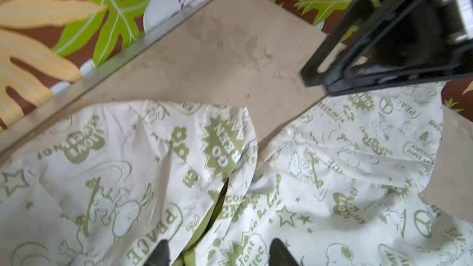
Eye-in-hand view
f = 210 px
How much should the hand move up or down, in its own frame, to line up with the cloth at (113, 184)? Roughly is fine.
It's 4 centimetres down.
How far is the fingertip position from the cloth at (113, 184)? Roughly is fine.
I estimate 14 centimetres.
